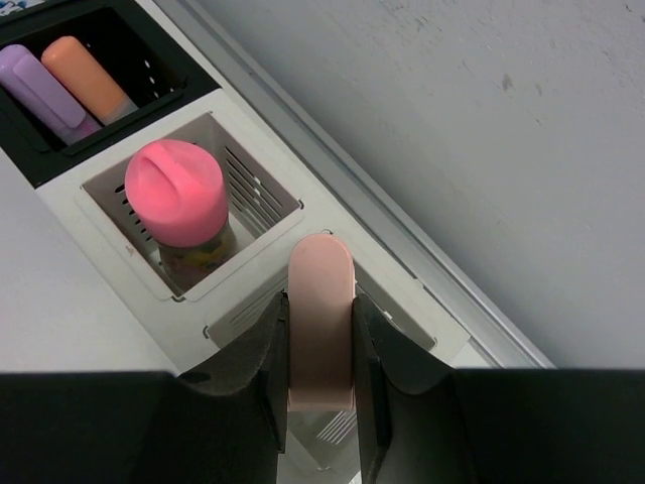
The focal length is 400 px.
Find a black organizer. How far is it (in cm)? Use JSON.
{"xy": [146, 63], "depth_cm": 23.7}
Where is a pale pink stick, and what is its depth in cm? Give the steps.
Location: (320, 264)
Opposite edges: (321, 234), (321, 409)
Apparent size = 409 - 234 = 175 px
Actual size ≈ 5.7 cm
Distance from the camera = focal length · actual size / apparent size = 400 · 5.7 / 175 = 13.0 cm
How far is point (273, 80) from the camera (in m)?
0.430
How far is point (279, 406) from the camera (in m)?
0.099
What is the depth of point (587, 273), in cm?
29.7
